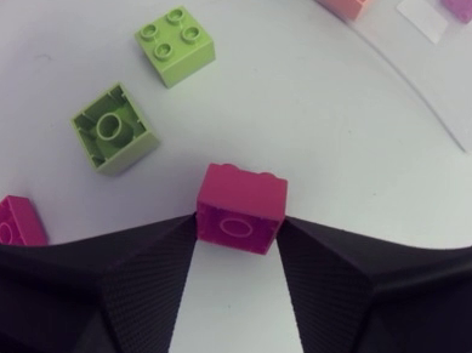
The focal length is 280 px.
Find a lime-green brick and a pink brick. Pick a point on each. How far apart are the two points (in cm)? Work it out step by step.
Lime-green brick: pixel (174, 40), depth ≈ 12.9 cm
Pink brick: pixel (242, 198), depth ≈ 11.9 cm
Difference in the image plane ≈ 8.3 cm
Depth difference = 12.9 − 11.9 = 1.0 cm
Distance = √(difference in the image plane² + depth difference²) = √(8.3² + 1.0²) = 8.4 cm
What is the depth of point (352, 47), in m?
0.150
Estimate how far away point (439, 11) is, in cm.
16.2
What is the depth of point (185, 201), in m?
0.129
